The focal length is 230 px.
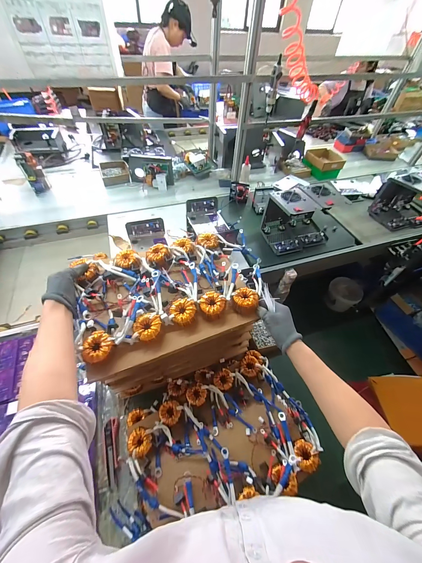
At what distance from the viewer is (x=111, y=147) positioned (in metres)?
1.645

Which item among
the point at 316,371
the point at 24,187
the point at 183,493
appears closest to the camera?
the point at 316,371

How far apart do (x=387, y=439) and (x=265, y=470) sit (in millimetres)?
311

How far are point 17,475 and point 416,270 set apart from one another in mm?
2229

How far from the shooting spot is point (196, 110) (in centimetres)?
209.8

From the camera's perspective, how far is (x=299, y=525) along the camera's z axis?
0.272 meters

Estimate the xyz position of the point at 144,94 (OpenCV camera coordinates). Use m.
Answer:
(-0.594, -1.662, 2.002)

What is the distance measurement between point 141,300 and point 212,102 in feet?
4.732

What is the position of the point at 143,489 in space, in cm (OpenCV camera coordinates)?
(-15.1, 46.5, 50.5)

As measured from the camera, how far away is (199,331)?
51.7cm

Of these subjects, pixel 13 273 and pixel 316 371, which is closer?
pixel 316 371

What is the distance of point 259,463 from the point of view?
0.538 metres

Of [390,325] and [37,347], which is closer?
[37,347]

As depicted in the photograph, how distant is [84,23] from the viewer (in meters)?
0.723

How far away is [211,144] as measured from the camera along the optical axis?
1.547 metres

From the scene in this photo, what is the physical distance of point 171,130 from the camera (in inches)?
78.89

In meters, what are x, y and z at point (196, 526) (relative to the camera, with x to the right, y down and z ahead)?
(-0.018, 0.298, 0.274)

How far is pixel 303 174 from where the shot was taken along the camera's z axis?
1.515 metres

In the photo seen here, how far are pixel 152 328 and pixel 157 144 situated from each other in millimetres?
1759

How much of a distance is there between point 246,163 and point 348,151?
39.99 inches

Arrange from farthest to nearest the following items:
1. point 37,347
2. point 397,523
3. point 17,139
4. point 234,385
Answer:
1. point 17,139
2. point 234,385
3. point 37,347
4. point 397,523

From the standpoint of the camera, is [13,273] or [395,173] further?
[395,173]

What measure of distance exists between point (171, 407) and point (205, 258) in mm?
408
